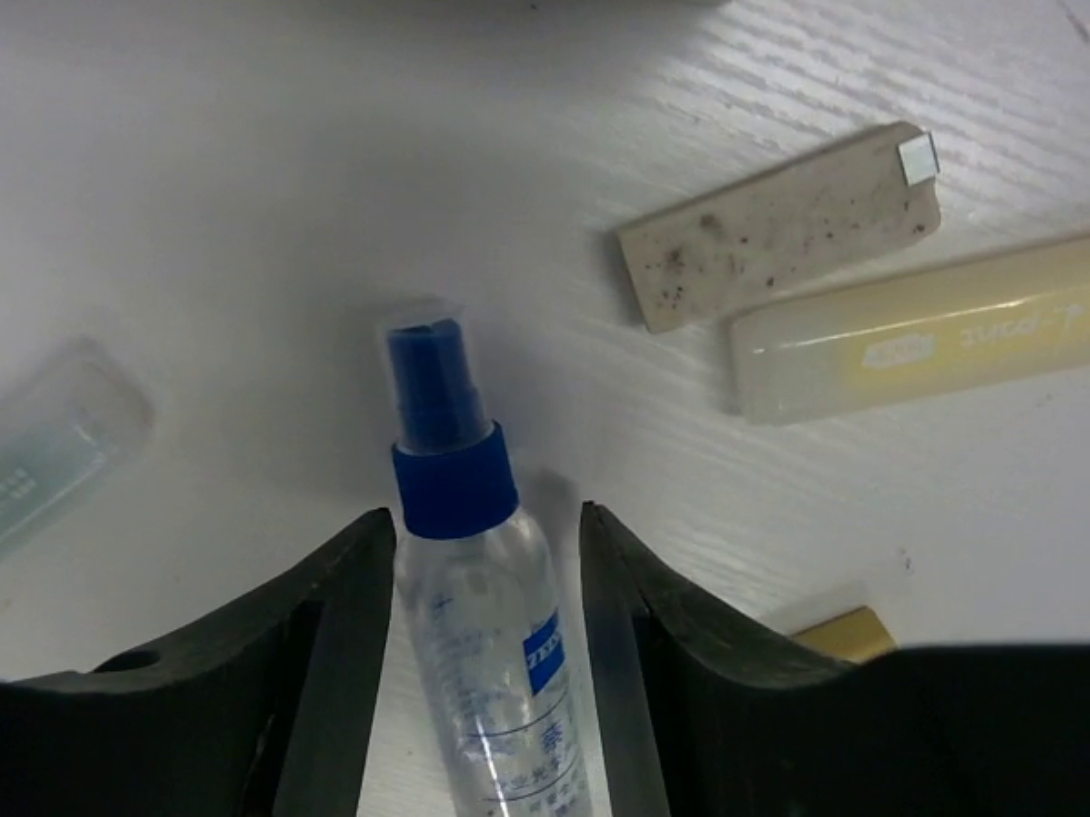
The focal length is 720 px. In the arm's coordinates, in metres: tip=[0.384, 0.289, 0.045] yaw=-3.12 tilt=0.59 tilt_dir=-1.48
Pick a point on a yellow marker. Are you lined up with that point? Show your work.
Yellow marker: at (983, 322)
Going straight down, the gripper lands at: (486, 522)
Error right in the picture ≈ 0.093 m
Error up in the picture ≈ 0.042 m
Picture right, in the arm's axes = (cos(yaw), sin(yaw)) = (cos(-3.12), sin(-3.12)) = (-1.000, -0.022)
Picture up, in the arm's axes = (-sin(yaw), cos(yaw)) = (0.022, -1.000)
Move = error right * picture right + error up * picture up = 0.093 * (-1.000, -0.022) + 0.042 * (0.022, -1.000) = (-0.092, -0.044) m
Target = tip + move = (0.384, 0.289) + (-0.092, -0.044) = (0.292, 0.245) m
Distance to move = sqrt((-0.092)^2 + (-0.044)^2) = 0.102 m
Lined up (within 0.02 m)? 0.102 >= 0.02, so no
